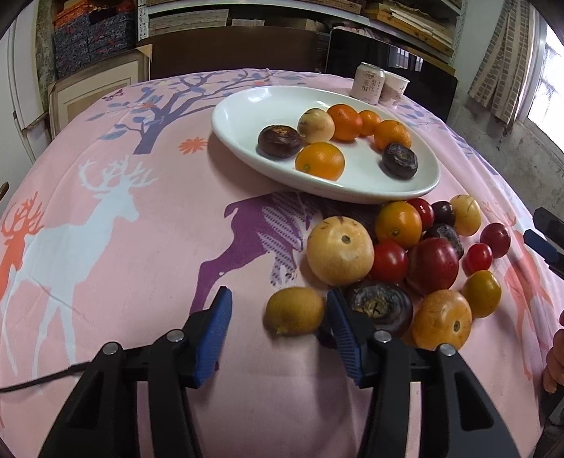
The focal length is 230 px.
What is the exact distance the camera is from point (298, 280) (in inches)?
5.46

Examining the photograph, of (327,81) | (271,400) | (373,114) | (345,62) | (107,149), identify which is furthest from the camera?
(345,62)

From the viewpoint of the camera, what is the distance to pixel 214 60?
0.837 meters

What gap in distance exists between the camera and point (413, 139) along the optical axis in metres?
0.252

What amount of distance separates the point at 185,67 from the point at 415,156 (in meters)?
1.097

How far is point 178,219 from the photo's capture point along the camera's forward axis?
0.158 m

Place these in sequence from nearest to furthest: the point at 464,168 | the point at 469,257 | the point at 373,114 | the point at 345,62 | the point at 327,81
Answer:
the point at 469,257 < the point at 373,114 < the point at 464,168 < the point at 327,81 < the point at 345,62

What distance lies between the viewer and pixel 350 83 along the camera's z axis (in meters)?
0.528

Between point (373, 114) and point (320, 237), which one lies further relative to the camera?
point (373, 114)

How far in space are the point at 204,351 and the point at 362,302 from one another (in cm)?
8.2

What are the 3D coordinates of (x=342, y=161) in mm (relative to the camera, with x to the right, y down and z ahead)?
(47, -53, 170)

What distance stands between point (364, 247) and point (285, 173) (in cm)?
6.9

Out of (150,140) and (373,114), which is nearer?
(150,140)

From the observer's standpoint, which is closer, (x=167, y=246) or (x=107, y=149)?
(x=167, y=246)

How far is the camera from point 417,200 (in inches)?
6.65

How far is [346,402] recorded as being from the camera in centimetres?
9.1

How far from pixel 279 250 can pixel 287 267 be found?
0.047 ft

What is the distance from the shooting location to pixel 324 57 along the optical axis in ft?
3.022

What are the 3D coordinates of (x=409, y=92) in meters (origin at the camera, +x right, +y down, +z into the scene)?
(0.758, -0.821, 1.036)

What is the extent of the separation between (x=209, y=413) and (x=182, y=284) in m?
0.077

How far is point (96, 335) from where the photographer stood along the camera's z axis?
9.0 centimetres

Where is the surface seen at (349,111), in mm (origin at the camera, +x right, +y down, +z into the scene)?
(76, -133, 228)

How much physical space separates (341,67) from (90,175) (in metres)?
3.043
